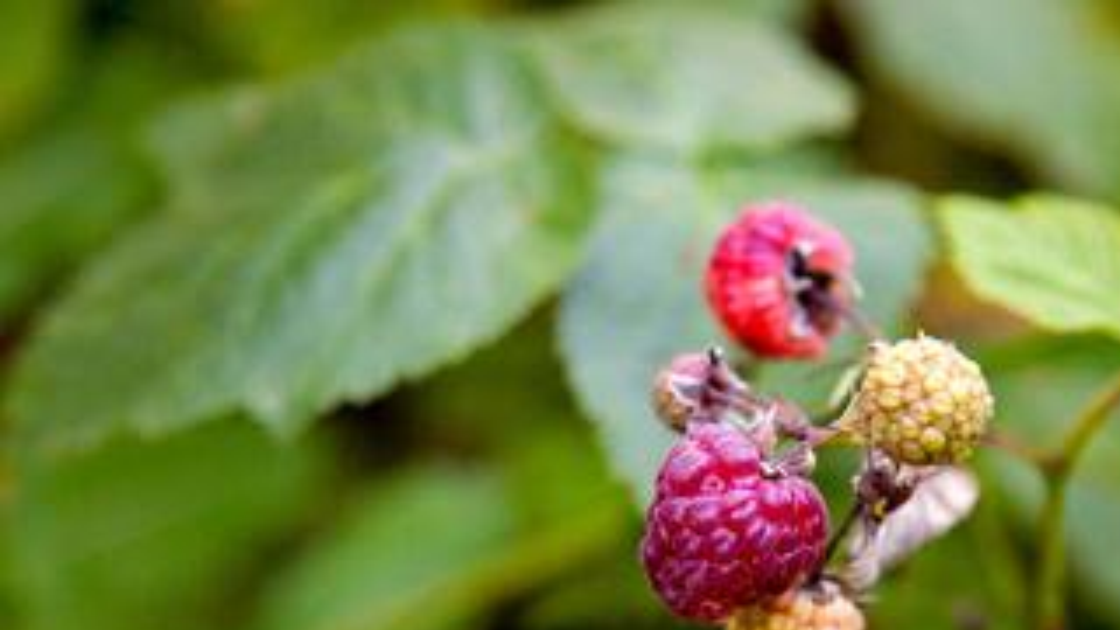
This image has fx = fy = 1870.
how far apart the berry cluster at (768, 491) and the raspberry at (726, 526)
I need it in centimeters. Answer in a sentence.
The straight-line distance between the berry cluster at (768, 491) and the raspberry at (726, 526) is 0.6 centimeters.
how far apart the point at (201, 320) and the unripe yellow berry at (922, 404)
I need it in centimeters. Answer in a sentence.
The straight-line distance between the point at (201, 320) and the unripe yellow berry at (922, 404) is 11.3 centimeters.
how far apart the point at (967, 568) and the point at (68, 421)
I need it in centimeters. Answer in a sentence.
The straight-line distance between the point at (967, 568) and the point at (68, 421) is 13.3 centimeters.
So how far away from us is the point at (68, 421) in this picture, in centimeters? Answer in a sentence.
The camera is separated from the point at (68, 421) by 23.8 centimeters.
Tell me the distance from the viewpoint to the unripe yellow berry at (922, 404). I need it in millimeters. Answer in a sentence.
The camera sees the unripe yellow berry at (922, 404) at a depth of 167 millimeters.
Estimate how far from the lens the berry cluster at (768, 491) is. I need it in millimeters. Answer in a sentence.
The distance from the camera to the berry cluster at (768, 491) is 171 millimeters.
